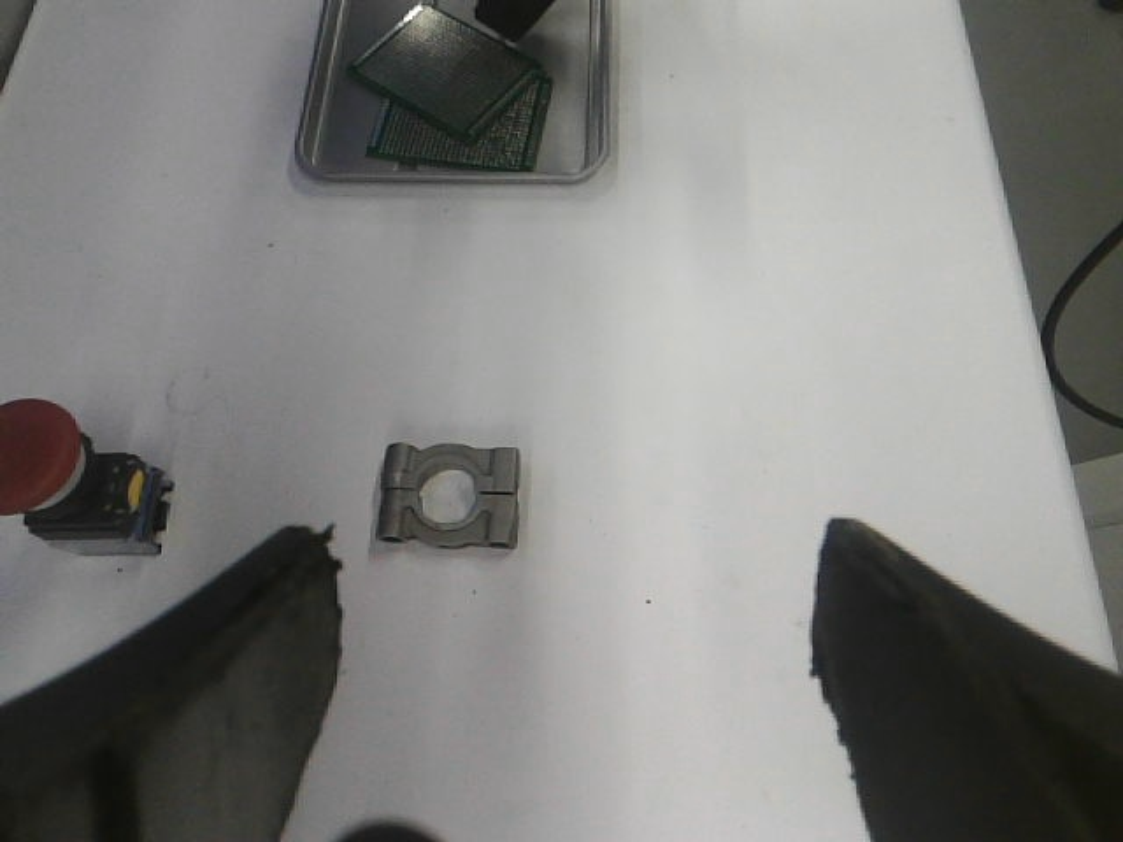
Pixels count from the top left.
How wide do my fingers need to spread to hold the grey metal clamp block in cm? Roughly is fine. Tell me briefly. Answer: roughly 5 centimetres
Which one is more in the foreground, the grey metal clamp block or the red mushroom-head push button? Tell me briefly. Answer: That's the red mushroom-head push button.
